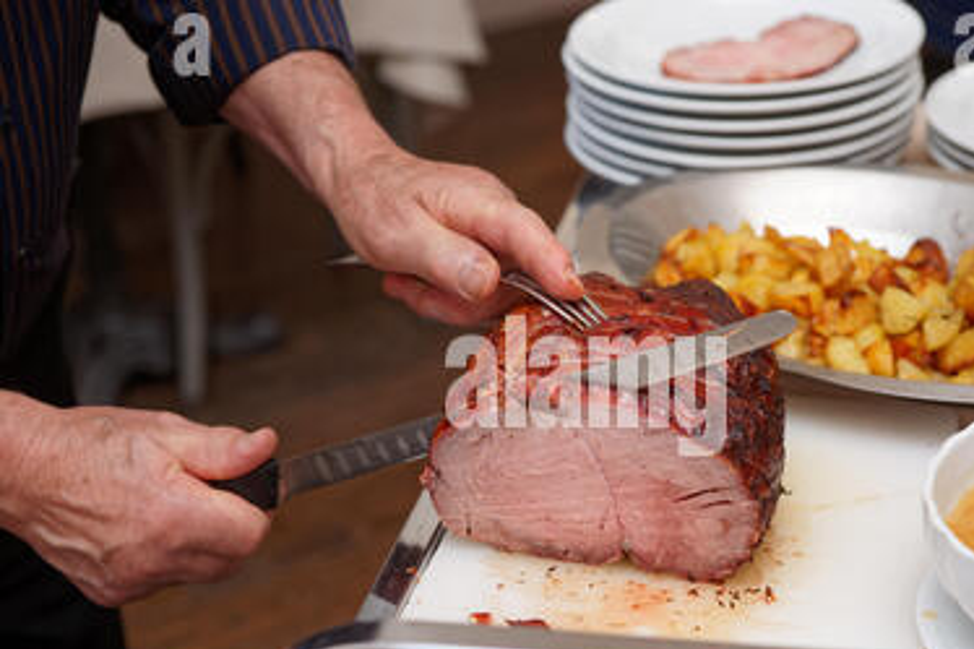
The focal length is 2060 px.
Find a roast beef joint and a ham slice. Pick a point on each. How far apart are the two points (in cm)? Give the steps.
Roast beef joint: at (621, 454), depth ≈ 107.7 cm
Ham slice: at (766, 53), depth ≈ 143.9 cm
Difference in the image plane ≈ 29.4 cm
Depth difference = 143.9 − 107.7 = 36.2 cm
Straight-line distance = √(difference in the image plane² + depth difference²) = √(29.4² + 36.2²) = 46.6 cm
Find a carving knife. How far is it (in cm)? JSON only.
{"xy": [420, 431], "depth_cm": 110.1}
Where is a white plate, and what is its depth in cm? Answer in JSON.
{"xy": [735, 102], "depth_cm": 139.5}
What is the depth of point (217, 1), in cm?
127.2
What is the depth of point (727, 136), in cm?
142.0
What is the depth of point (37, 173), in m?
1.203
